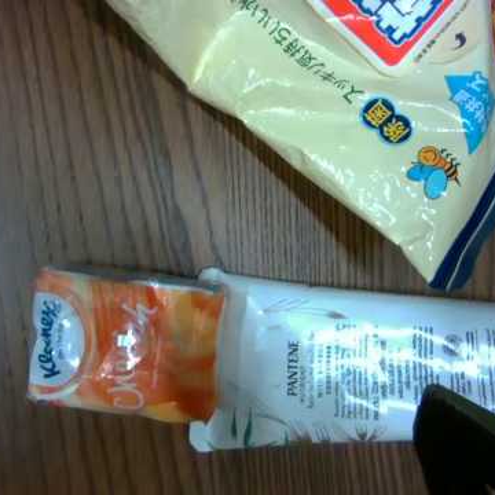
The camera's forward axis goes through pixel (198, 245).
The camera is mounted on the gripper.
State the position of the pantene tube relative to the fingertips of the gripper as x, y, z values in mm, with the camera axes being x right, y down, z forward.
(96, 13, 74)

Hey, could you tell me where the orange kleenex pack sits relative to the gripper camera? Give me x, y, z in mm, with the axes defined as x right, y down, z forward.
(-27, 40, 162)

